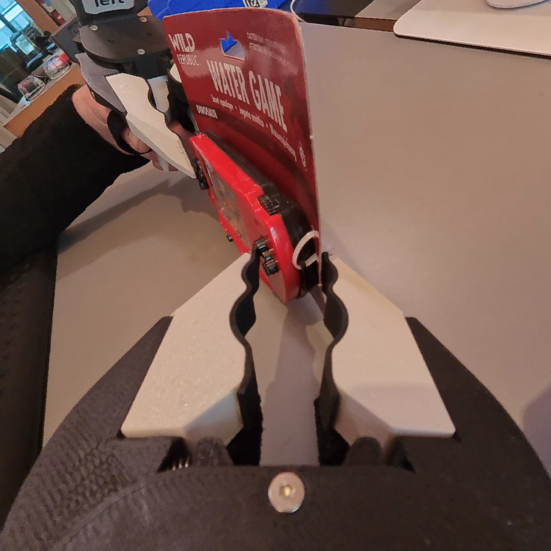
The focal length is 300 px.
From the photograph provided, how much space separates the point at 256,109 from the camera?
146 millimetres

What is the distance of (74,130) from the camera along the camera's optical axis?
348mm

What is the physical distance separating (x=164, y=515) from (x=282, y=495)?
0.019m

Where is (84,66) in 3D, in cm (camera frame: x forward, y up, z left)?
(24.5, 15.9, 14.4)

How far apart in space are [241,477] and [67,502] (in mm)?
30

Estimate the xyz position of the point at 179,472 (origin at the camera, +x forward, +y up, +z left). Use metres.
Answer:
(0.052, -0.034, 0.016)

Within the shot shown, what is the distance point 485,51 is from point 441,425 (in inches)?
12.82

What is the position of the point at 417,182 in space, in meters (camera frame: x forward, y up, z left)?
(0.214, 0.066, -0.103)

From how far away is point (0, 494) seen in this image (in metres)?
0.219

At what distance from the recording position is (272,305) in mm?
218

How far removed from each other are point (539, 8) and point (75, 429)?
15.85 inches

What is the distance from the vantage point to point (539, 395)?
0.399ft

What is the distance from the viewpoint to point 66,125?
1.134 ft

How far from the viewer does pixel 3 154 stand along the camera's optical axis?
0.375 m

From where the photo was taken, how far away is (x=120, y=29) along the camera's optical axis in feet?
0.852

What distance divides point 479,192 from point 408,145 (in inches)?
2.98

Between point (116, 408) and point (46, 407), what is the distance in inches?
11.27

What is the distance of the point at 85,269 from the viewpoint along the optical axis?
1.265 feet
